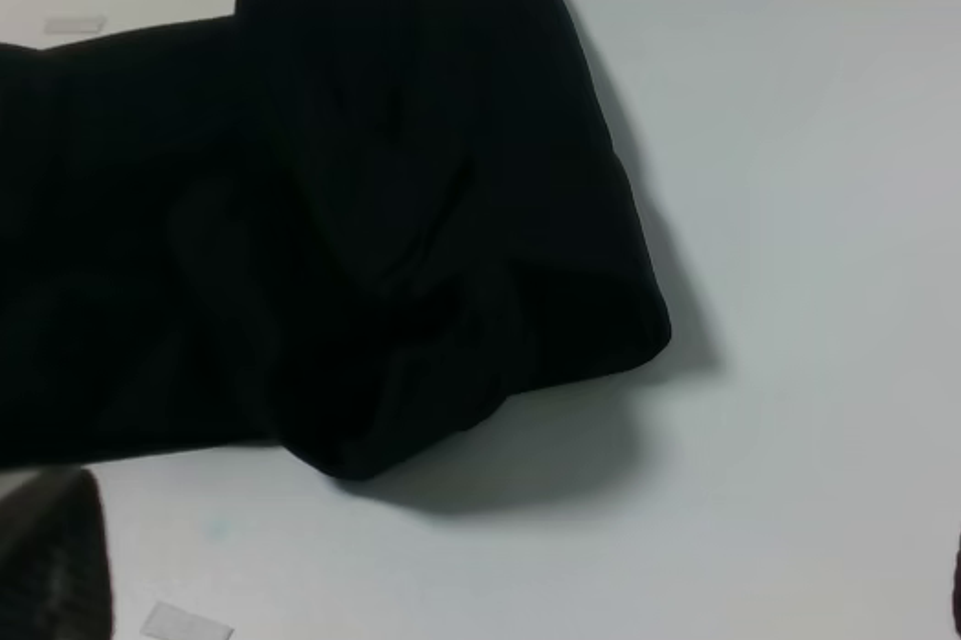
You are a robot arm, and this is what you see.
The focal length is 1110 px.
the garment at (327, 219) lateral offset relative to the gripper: left: 6.1 centimetres
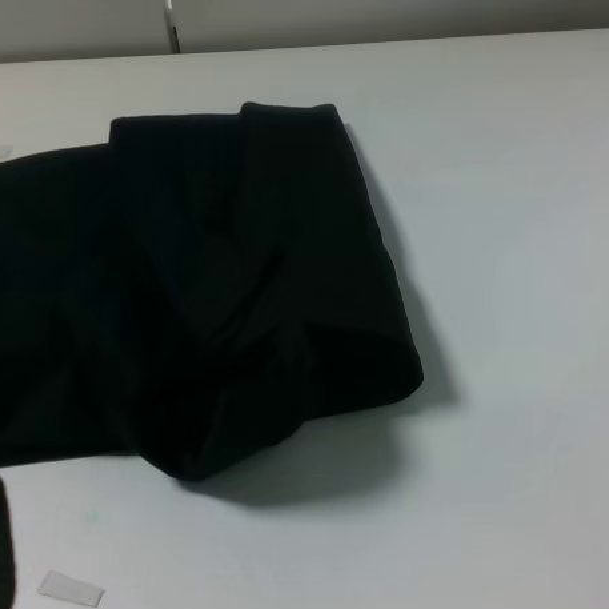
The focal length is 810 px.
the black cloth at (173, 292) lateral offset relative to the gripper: left: 6.1 centimetres
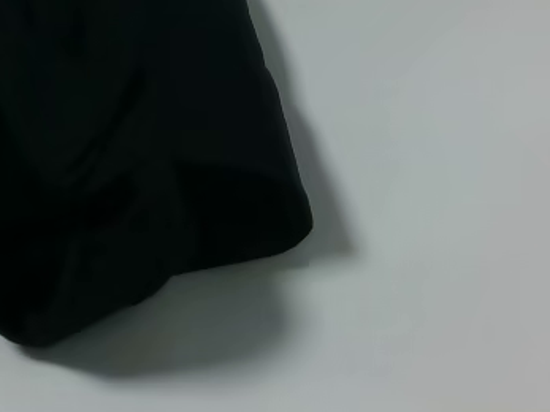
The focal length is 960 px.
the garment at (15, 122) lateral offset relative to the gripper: left: 6.1 centimetres
